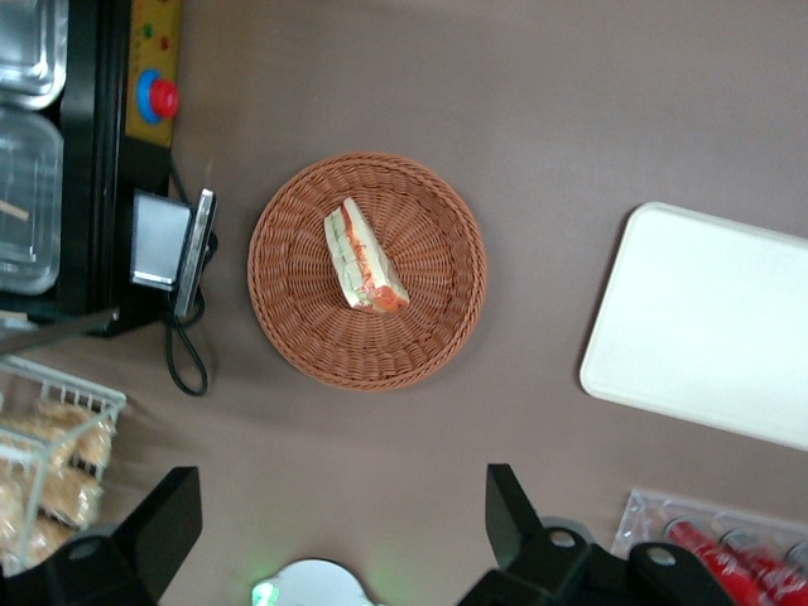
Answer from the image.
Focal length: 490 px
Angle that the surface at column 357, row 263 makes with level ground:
48 degrees
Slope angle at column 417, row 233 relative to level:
2 degrees
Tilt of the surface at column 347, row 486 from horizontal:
0 degrees
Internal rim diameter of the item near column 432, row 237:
0.273 meters
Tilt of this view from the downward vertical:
9 degrees
